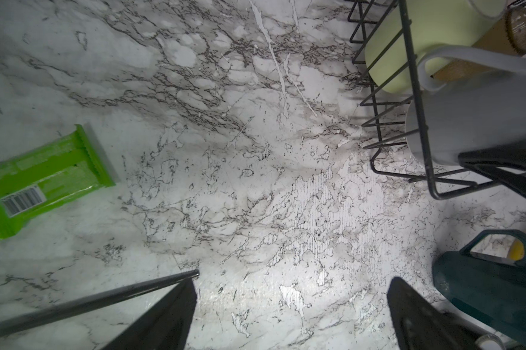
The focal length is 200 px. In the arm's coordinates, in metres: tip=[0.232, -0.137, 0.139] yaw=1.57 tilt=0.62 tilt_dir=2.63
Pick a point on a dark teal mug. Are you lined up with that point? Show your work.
Dark teal mug: at (509, 293)
Where the gripper would land if it went straight down: (247, 233)
Offset right in the picture ~ 0.266 m
Offset up in the picture ~ -0.061 m
Picture right, in the arm's axes = (cos(yaw), sin(yaw)) = (cos(1.57), sin(1.57)) = (0.001, 1.000)
Picture up, in the arm's axes = (-sin(yaw), cos(yaw)) = (-1.000, 0.001)
Move = offset right * picture right + offset up * picture up = 0.266 * (0.001, 1.000) + (-0.061) * (-1.000, 0.001) = (0.061, 0.266) m
New position = tip + move = (0.232, -0.137) + (0.061, 0.266) = (0.293, 0.129) m
Length of the move = sqrt(0.061**2 + 0.266**2) = 0.273 m
Lined up (within 0.02 m)? 0.273 >= 0.02, so no
